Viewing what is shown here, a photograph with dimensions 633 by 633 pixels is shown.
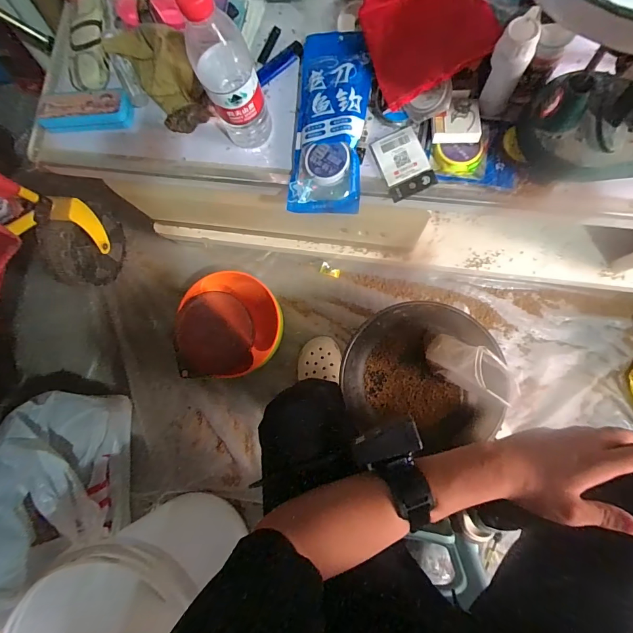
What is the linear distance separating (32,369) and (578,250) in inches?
50.97

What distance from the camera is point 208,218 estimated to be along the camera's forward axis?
846mm

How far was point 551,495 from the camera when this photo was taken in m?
0.340

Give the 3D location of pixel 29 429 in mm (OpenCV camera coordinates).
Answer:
(-624, 246, 805)

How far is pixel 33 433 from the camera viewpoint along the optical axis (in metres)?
0.801

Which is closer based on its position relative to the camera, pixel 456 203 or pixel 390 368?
pixel 456 203

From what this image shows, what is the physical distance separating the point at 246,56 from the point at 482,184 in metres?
0.322

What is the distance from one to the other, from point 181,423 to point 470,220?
2.795ft

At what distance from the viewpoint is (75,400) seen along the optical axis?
2.959 ft

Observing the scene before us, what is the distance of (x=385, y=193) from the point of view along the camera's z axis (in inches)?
19.64

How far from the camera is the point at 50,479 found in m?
0.739

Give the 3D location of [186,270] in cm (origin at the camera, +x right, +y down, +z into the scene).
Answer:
(-39.7, -14.0, 113.4)

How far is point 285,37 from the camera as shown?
1.779 feet

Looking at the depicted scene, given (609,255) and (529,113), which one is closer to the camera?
(529,113)

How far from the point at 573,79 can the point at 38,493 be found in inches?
41.89

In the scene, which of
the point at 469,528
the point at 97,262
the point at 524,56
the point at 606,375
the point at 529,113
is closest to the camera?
the point at 524,56

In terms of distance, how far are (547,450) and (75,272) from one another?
0.954 metres

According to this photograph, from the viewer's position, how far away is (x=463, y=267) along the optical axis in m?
0.806

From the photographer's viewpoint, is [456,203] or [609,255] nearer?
[456,203]

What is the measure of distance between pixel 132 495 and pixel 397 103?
3.219 ft

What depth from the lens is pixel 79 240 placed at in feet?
2.808

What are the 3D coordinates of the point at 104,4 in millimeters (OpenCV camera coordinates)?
(-320, -473, 560)

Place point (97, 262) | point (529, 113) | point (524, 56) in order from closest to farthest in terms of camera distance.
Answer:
1. point (524, 56)
2. point (529, 113)
3. point (97, 262)
